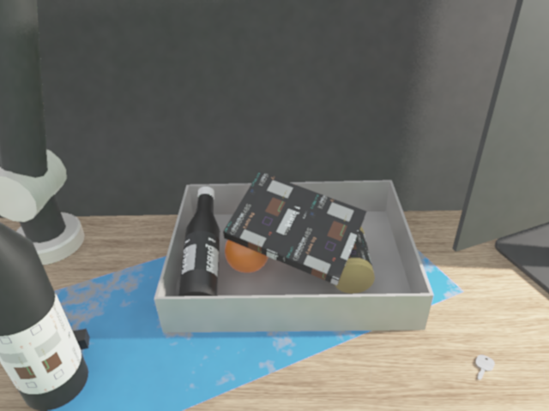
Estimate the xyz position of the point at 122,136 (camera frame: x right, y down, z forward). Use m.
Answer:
(-0.374, -0.170, 1.136)

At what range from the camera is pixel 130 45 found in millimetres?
1005

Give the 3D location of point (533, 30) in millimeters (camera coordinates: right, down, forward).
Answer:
(277, -187, 502)

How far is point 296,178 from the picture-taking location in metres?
1.203

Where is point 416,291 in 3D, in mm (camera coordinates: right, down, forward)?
(223, 135, 734)

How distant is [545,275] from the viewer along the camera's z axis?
78.0 centimetres

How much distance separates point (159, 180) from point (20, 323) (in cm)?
71.8

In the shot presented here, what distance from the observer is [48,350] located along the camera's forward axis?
56.4 centimetres

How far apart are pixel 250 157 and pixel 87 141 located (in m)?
0.408

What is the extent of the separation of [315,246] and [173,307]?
0.233m

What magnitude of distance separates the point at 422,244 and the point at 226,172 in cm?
53.8

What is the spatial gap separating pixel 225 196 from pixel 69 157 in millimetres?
503

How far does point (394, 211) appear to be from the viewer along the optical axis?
871 mm

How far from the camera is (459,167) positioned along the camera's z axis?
3.866ft

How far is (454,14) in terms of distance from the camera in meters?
0.962

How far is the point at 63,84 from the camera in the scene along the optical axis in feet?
3.471

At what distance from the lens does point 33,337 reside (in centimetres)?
54.1
